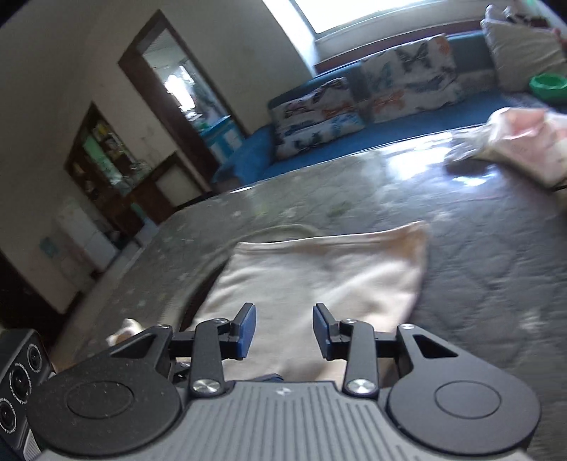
<question>Which is more close to camera, point (331, 82) or point (120, 235)?</question>
<answer>point (331, 82)</answer>
<question>Which is more close to camera, point (281, 297) or point (175, 173)?</question>
<answer>point (281, 297)</answer>
<question>Which is more close to camera, point (62, 193) or point (227, 218)?</question>
<answer>point (227, 218)</answer>
<question>Give the depth of point (335, 33) relative to the camera. (in m) Number only.</question>
<answer>1.73</answer>
<question>Distance from point (120, 235) to point (227, 218) in m? Number only.</question>
<answer>4.47</answer>
